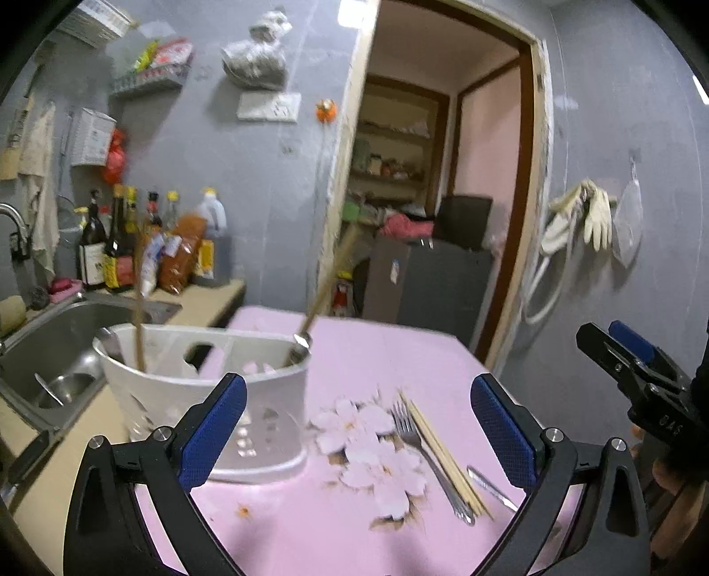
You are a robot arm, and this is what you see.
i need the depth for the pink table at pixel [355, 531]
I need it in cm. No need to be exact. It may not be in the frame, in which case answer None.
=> 16 cm
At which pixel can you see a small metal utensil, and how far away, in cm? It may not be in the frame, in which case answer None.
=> [489, 487], 21 cm
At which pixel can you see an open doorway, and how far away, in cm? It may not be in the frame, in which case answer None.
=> [442, 177], 183 cm
